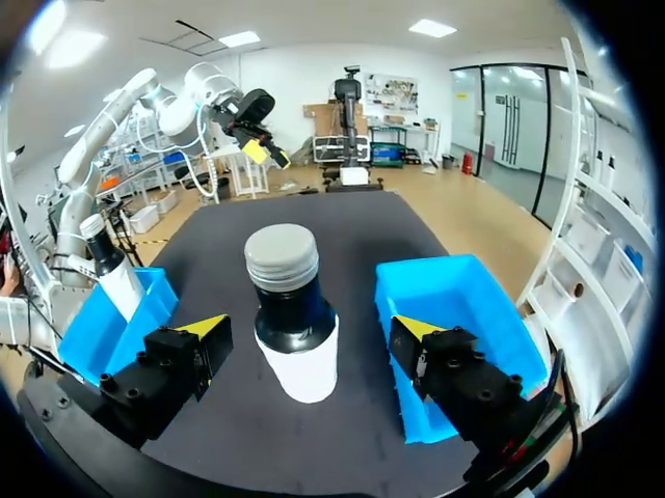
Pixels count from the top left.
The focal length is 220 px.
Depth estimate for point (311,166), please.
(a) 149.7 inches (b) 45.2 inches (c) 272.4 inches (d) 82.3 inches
(a) 149.7 inches
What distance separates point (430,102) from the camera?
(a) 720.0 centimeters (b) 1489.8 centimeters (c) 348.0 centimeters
(c) 348.0 centimeters
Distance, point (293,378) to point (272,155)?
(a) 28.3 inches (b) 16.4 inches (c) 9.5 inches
(b) 16.4 inches
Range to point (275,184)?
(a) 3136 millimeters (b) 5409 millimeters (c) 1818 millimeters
(a) 3136 millimeters
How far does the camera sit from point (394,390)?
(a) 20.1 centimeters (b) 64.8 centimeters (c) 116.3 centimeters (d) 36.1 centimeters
(a) 20.1 centimeters
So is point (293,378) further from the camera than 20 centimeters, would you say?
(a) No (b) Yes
(a) No
